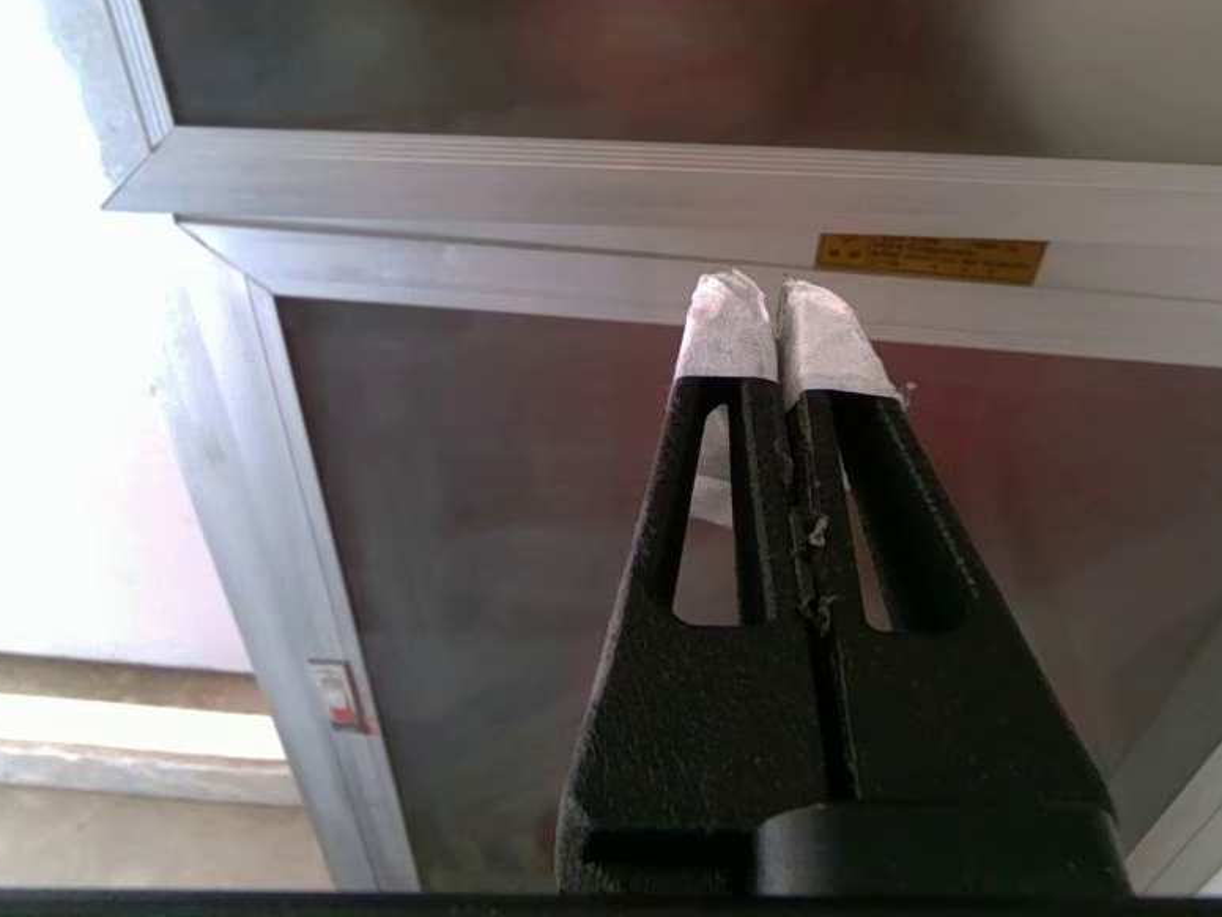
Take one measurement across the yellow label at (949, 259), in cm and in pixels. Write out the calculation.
Physical size ≈ 8.8 cm
Endpoints: (816, 254), (1041, 263)
Size in pixels = √((1041 - 816)² + (263 - 254)²) = 225 px
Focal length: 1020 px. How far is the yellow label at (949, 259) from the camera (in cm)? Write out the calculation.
Depth = focal length · physical size / size in pixels = 1020 · 8.8 / 225 = 39.9 cm
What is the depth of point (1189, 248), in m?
0.388
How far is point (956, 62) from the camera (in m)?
0.371
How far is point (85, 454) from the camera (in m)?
0.844
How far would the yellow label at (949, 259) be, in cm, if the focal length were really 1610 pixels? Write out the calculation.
Depth = focal length · physical size / size in pixels = 1610 · 8.8 / 225 = 63.0 cm
